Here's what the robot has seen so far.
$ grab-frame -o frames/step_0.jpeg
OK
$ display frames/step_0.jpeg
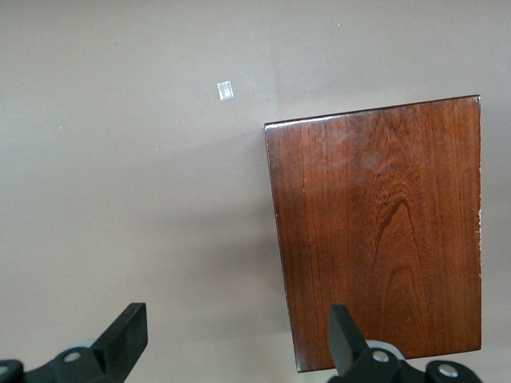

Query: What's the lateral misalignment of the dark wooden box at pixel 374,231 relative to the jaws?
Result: right: 0.157m
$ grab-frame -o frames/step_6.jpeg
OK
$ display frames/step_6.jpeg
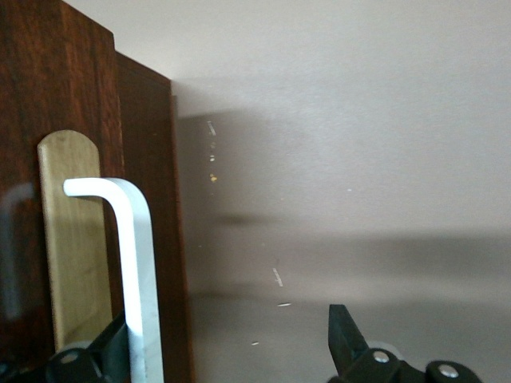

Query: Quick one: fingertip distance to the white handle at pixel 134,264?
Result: about 0.067m
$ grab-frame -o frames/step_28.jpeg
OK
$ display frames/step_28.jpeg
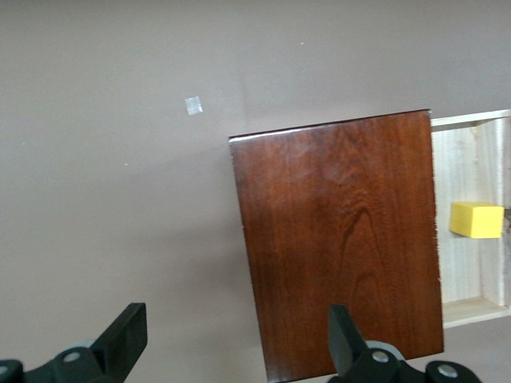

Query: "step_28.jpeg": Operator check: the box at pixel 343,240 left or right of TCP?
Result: right
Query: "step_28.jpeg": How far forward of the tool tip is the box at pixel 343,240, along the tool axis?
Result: about 0.238m
